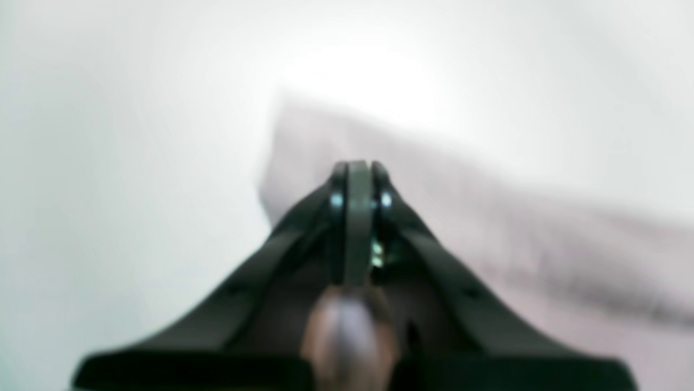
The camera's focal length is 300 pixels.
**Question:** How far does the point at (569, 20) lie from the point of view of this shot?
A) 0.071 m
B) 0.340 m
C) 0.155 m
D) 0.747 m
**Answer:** C)

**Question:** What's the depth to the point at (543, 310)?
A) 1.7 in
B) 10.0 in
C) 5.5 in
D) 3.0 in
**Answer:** C)

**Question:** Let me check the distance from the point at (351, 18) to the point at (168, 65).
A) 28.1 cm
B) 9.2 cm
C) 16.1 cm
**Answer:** B)

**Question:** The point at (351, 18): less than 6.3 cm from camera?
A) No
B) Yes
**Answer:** A)

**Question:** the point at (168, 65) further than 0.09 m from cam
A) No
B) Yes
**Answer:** B)

